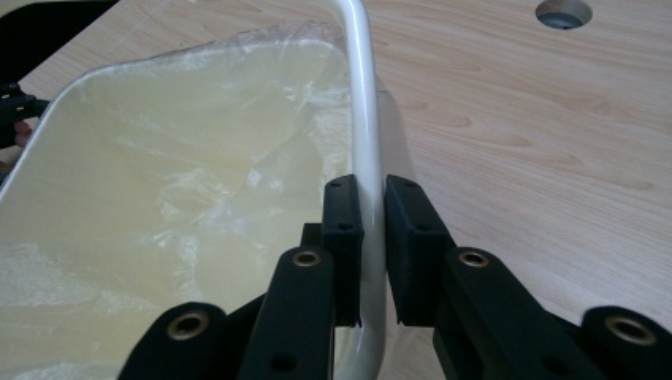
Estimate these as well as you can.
So which is further, the surface at [666, 173] or the surface at [384, 277]? Answer in a sentence. Between the surface at [666, 173] and the surface at [384, 277], the object deeper in the scene is the surface at [666, 173].
Kindly provide the distance between the surface at [555, 279] and the surface at [438, 29]. Answer in a sentence. A straight line from the surface at [555, 279] to the surface at [438, 29] would be 10.5 inches long.
Camera distance of the surface at [416, 140]? Answer in a sentence. The surface at [416, 140] is at a depth of 11.8 inches.
